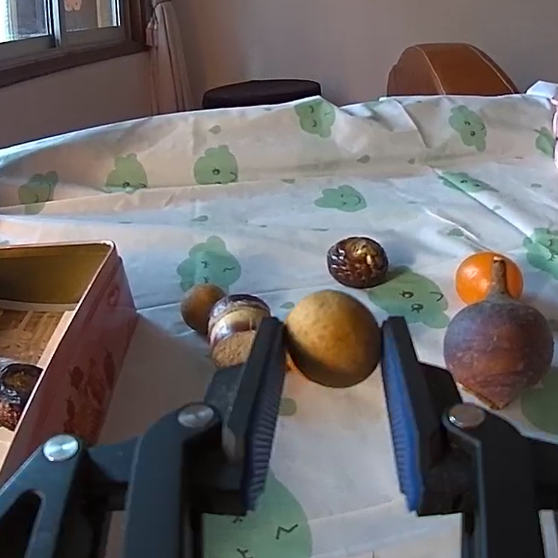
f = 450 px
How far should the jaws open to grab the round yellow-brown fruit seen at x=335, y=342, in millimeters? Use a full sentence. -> The round yellow-brown fruit seen at x=335, y=342 measures 23 mm across.
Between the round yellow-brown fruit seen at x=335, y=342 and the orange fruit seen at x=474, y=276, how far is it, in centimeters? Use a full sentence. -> The distance of the orange fruit seen at x=474, y=276 from the round yellow-brown fruit seen at x=335, y=342 is about 15.0 cm.
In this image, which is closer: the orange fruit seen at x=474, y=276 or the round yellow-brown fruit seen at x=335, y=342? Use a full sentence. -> Of the orange fruit seen at x=474, y=276 and the round yellow-brown fruit seen at x=335, y=342, the lower depth value goes to the round yellow-brown fruit.
